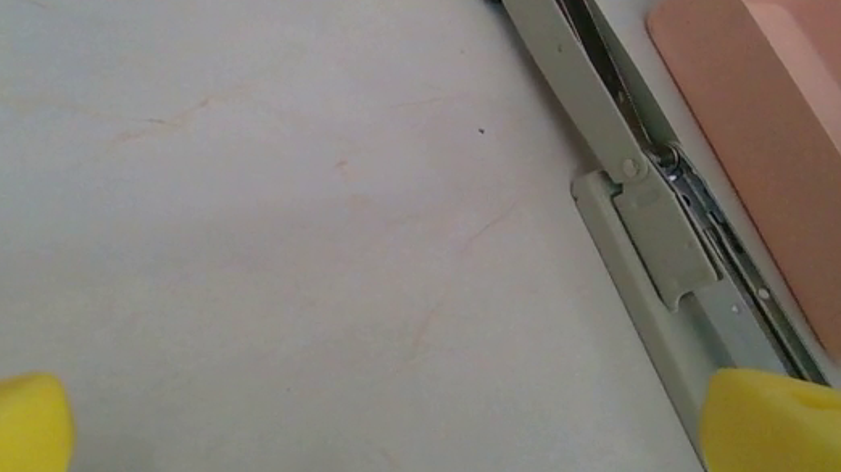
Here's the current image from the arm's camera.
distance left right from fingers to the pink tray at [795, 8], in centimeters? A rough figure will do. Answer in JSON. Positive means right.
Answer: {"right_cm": 21}
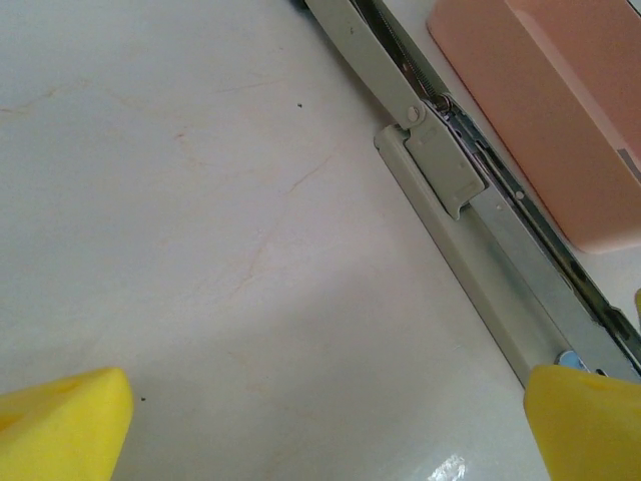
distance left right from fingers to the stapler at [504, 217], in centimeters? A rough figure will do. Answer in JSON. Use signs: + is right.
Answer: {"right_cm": 7}
